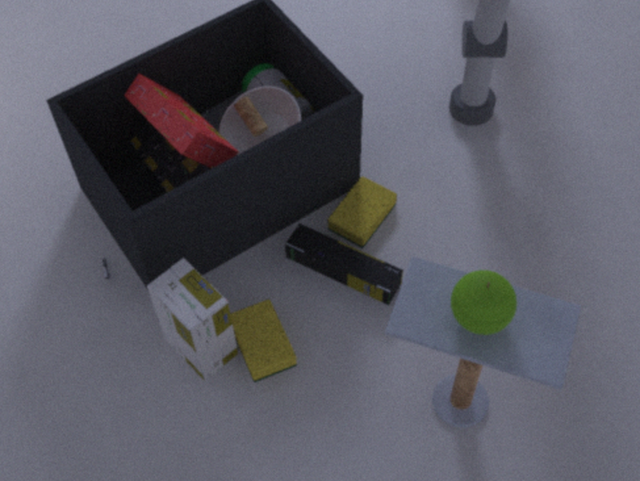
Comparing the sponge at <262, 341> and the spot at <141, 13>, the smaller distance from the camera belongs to the sponge at <262, 341>.
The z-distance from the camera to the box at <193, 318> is 119 centimeters.
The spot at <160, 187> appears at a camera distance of 149 centimeters.
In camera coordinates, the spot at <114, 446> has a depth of 126 centimeters.
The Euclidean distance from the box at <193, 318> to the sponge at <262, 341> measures 15 centimeters.
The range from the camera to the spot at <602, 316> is 136 centimeters.
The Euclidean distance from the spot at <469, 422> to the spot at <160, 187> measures 62 centimeters.
